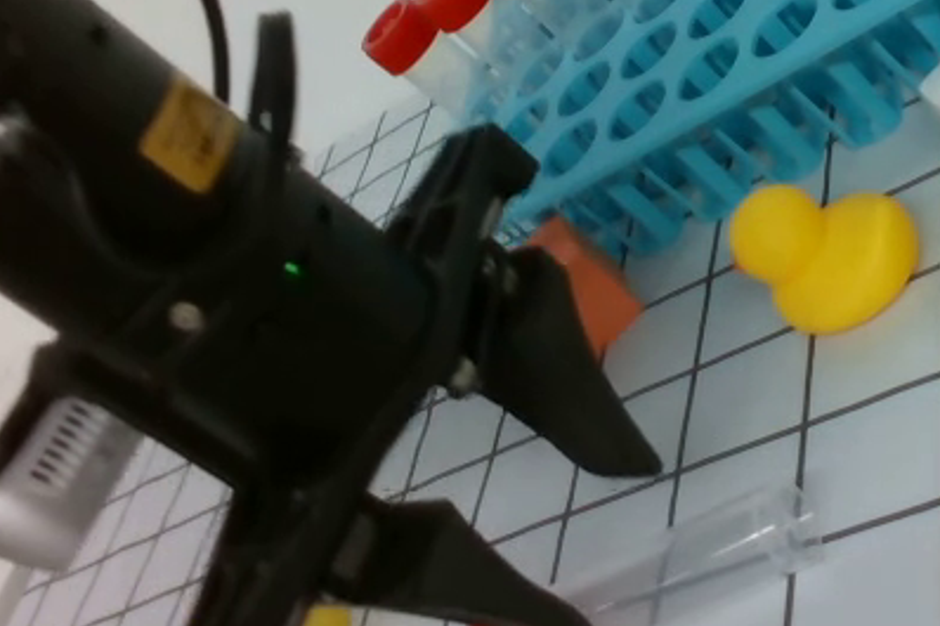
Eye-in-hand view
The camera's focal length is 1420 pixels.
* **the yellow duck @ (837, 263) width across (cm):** 3.6
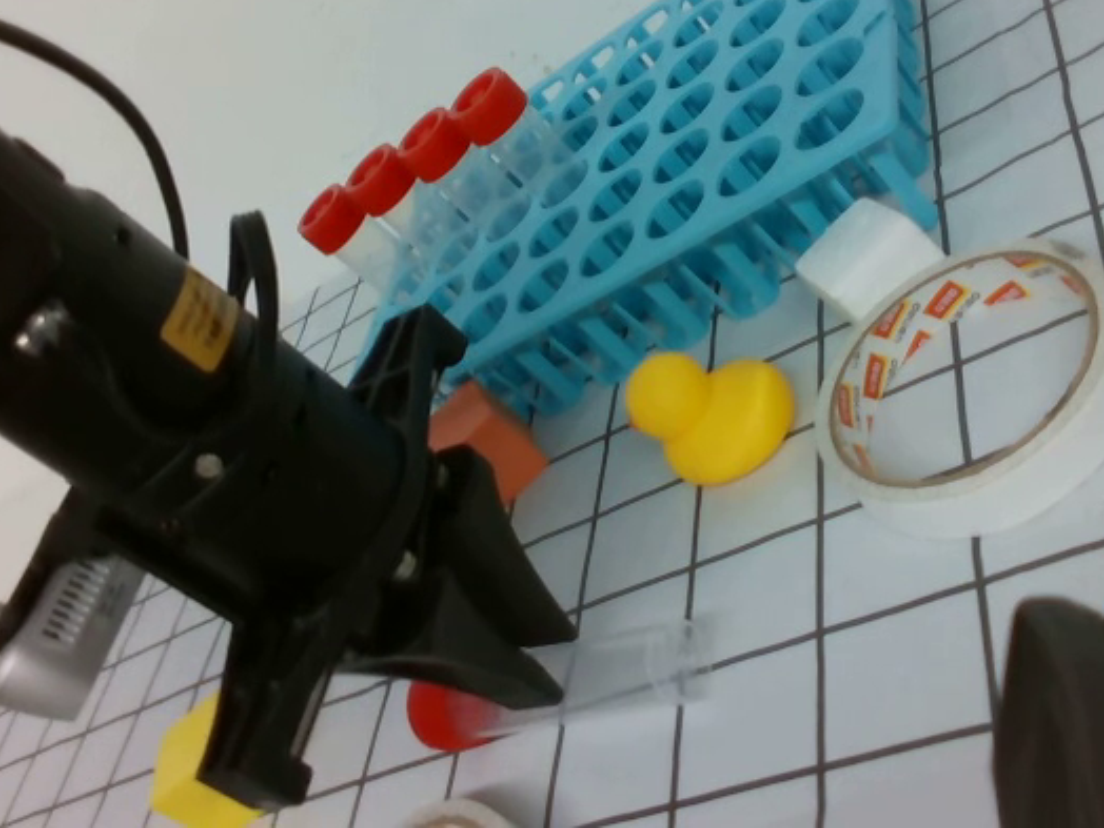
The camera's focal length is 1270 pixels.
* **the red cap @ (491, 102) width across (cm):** 2.9
